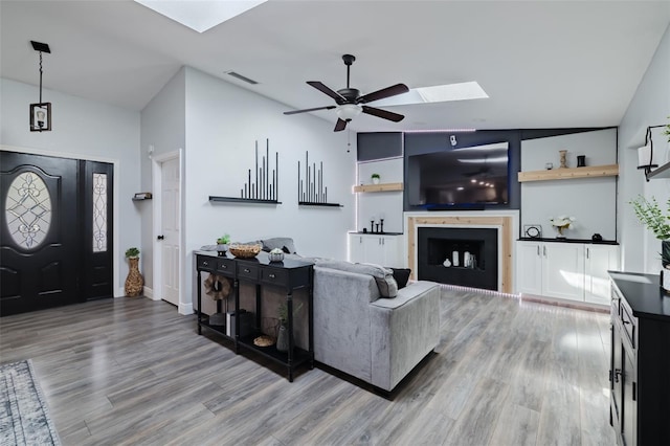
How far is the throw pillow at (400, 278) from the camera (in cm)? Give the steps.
Endpoints: (399, 268), (399, 289)
Physical size ≈ 19.9 cm
Size in pixels = 289 - 268 = 21 px
Focal length ≈ 320 px
Depth = focal length × physical size / size in pixels = 320 × 19.9 / 21 = 303.2 cm
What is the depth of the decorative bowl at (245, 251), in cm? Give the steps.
Endpoints: (228, 250), (262, 250)
Physical size ≈ 32.1 cm
Size in pixels = 262 - 228 = 34 px
Depth = focal length × physical size / size in pixels = 320 × 32.1 / 34 = 302.1 cm
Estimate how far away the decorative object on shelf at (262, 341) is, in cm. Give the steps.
Endpoints: (253, 341), (274, 342)
Physical size ≈ 19.4 cm
Size in pixels = √((274 - 253)² + (342 - 341)²) = 21 px
Depth = focal length × physical size / size in pixels = 320 × 19.4 / 21 = 295.6 cm
